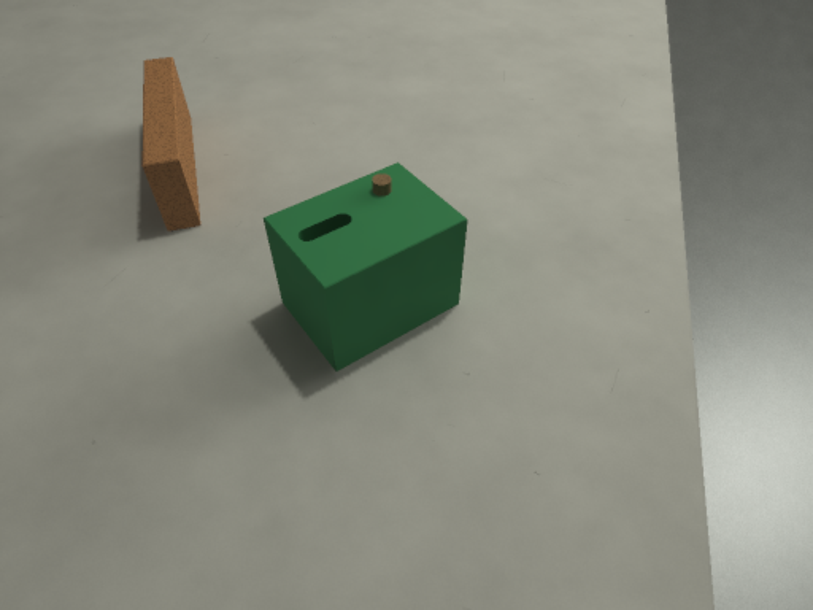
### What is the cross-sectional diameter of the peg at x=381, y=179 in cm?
approx. 0.9 centimetres

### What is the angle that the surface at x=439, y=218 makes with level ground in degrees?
approx. 0°

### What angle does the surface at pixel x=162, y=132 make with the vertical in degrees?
approx. 90°

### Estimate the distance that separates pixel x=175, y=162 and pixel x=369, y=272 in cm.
approx. 14.7 centimetres

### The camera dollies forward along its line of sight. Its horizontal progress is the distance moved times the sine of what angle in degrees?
approx. 42°

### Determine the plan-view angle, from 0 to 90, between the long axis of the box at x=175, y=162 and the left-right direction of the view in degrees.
approx. 74°

